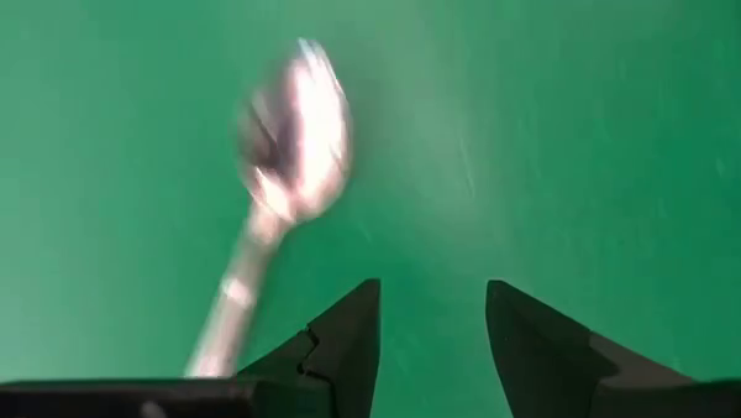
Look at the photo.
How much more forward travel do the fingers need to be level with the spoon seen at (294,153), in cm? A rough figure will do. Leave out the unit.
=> 10
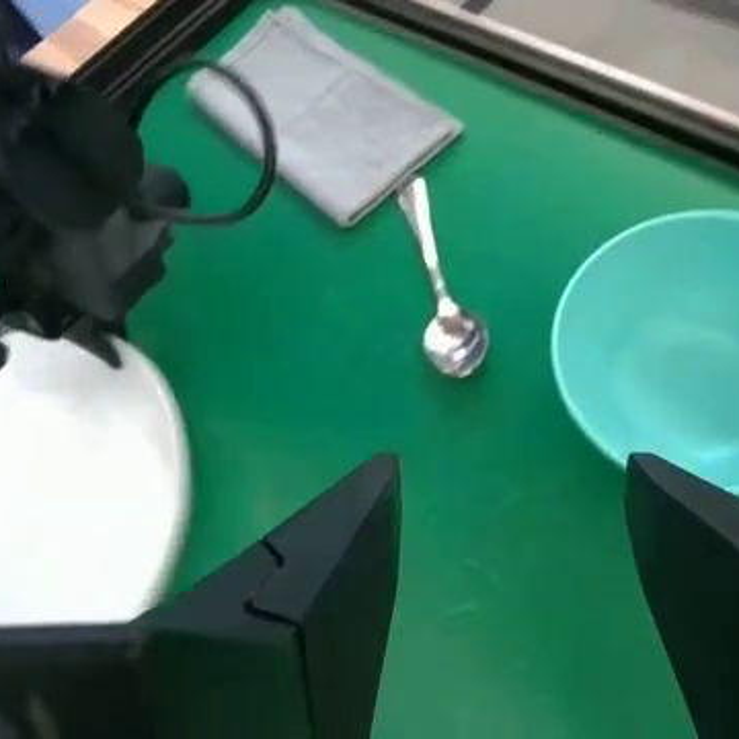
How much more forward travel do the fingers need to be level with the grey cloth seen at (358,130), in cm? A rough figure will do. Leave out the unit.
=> 43
